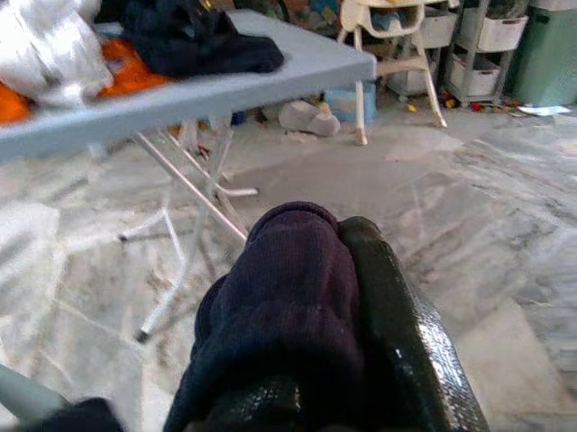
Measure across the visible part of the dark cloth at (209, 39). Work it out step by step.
Actual size ~ 27.4 cm
Edges: (126, 39), (270, 39)
Apparent size = 270 - 126 = 144 px
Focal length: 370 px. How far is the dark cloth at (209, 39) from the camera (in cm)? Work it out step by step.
Distance = focal length * actual size / apparent size = 370 * 27.4 / 144 = 70.4 cm
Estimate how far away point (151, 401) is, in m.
0.92
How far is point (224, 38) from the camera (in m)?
0.73
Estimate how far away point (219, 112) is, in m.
0.66
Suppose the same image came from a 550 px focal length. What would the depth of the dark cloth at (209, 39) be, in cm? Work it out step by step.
Distance = focal length * actual size / apparent size = 550 * 27.4 / 144 = 104.7 cm
